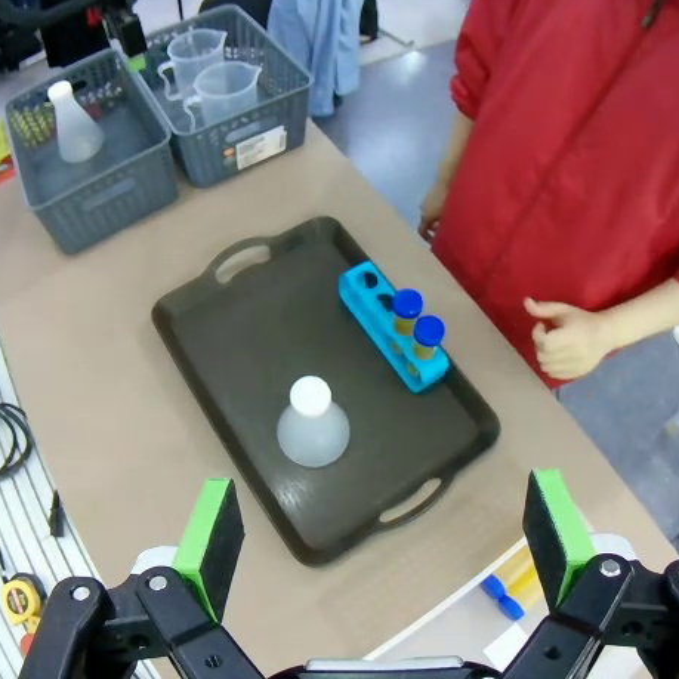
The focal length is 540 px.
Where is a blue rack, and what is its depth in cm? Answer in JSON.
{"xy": [366, 290], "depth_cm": 64.8}
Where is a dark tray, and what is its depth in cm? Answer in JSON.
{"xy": [241, 338], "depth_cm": 67.1}
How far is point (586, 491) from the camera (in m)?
0.620
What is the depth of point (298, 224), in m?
0.764
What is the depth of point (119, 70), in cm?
78.6
